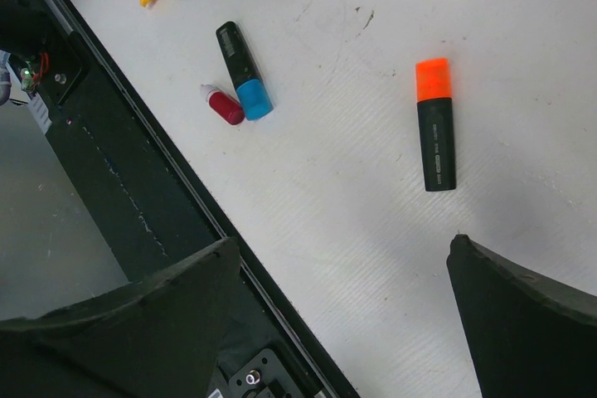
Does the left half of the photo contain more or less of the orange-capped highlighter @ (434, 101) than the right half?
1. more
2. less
2.
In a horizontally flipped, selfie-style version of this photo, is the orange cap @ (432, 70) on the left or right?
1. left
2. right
1.
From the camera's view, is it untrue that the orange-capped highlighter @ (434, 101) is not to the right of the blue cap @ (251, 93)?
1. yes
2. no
1.
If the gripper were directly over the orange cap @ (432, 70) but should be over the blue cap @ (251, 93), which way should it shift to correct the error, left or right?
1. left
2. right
1.
